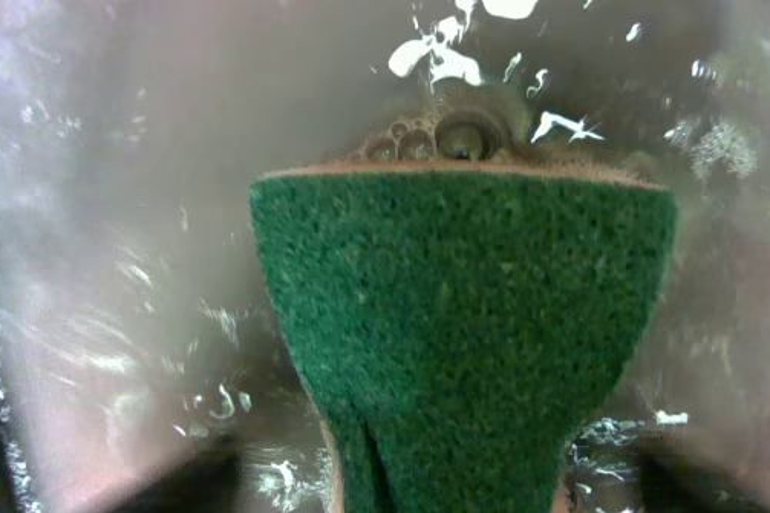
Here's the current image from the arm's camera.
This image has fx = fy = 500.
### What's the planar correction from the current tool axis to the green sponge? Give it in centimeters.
right: 0.4 / up: 4.3

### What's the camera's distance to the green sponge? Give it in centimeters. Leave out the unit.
6.7

